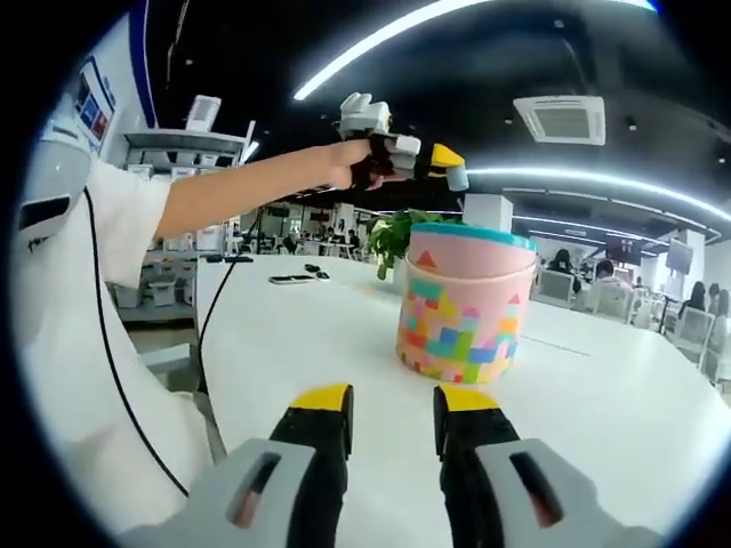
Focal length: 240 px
For the spot at (288, 105) versus the spot at (522, 267), the deeper object is the spot at (288, 105).
The segment joining the spot at (422, 104) and the spot at (239, 354) has a length of 308.7 centimetres.
Between the spot at (422, 104) and the spot at (239, 354), the object deeper in the scene is the spot at (422, 104).
Looking through the camera, the spot at (182, 332) is about 150.5 centimetres away.
The distance from the camera to the spot at (531, 268) is 27.8 centimetres.
In camera coordinates, the spot at (466, 267) has a depth of 26.9 centimetres.
Between the spot at (531, 268) and the spot at (288, 105), the distance is 361.3 centimetres.
